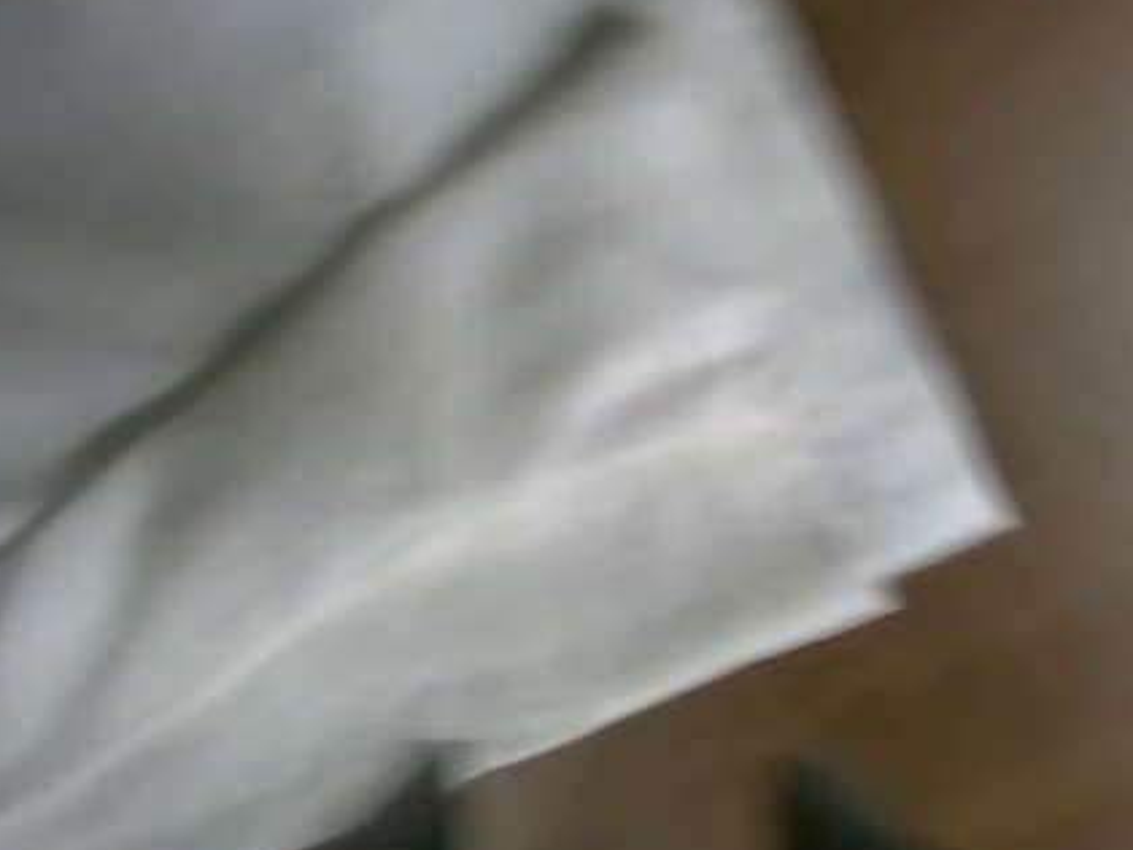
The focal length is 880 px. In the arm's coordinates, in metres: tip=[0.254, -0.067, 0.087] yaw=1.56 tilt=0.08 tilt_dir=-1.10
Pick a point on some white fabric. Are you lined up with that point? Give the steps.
White fabric: pixel (575, 465)
Where the gripper would land: (653, 421)
Error right in the image ≈ -0.017 m
Error up in the image ≈ -0.011 m
Image right, in the arm's axes = (cos(yaw), sin(yaw)) = (cos(1.56), sin(1.56)) = (0.011, 1.000)
Image up, in the arm's axes = (-sin(yaw), cos(yaw)) = (-1.000, 0.011)
Move = error right × image right + error up × image up = -0.017 × (0.011, 1.000) + (-0.011) × (-1.000, 0.011) = (0.011, -0.017) m
New position = tip + move = (0.254, -0.067) + (0.011, -0.017) = (0.265, -0.084) m
Length of the move = √(0.011² + (-0.017)²) = 0.02025 m
Lined up (within 0.02 m)? 0.02025 ≥ 0.02, so no
